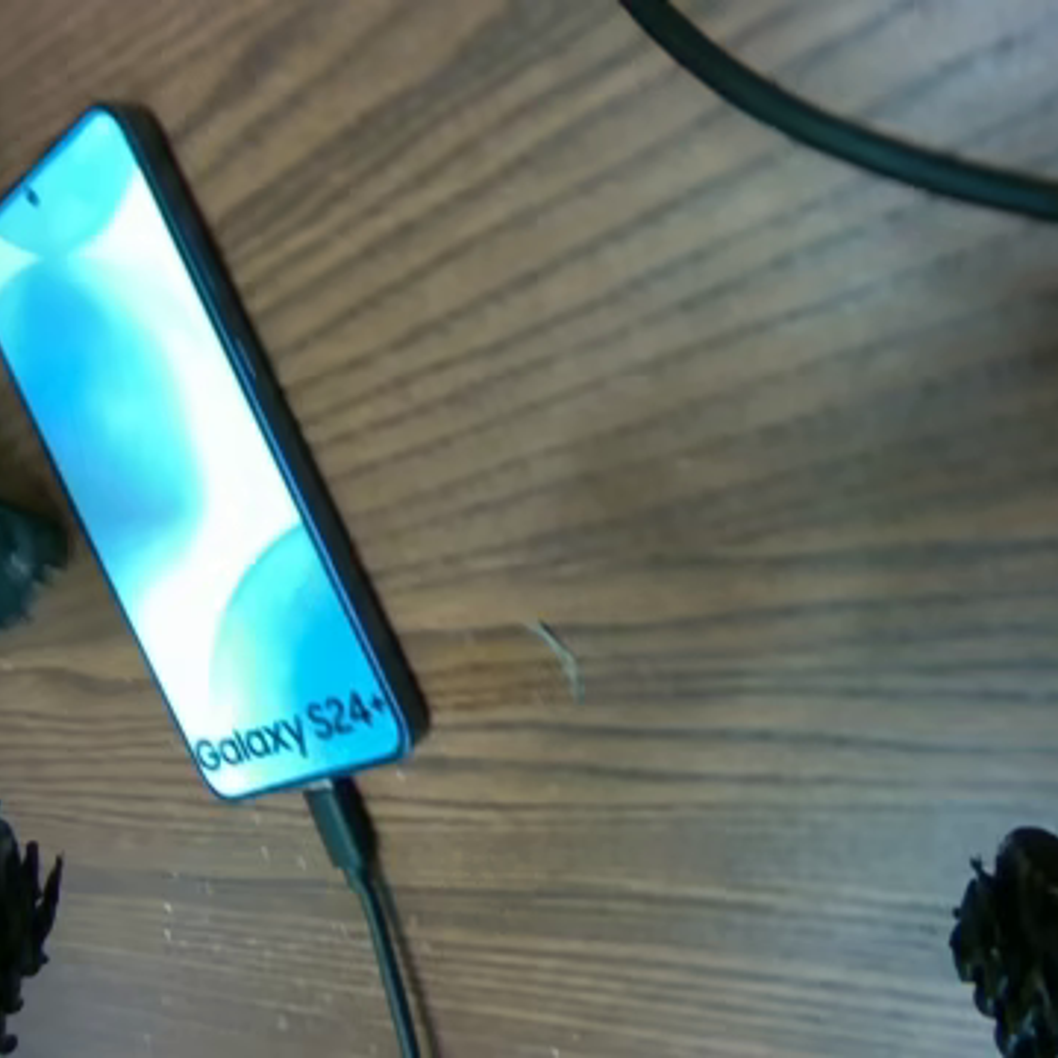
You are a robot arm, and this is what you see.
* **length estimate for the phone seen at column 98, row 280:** 16 cm.
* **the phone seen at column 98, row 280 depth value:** 22 cm.
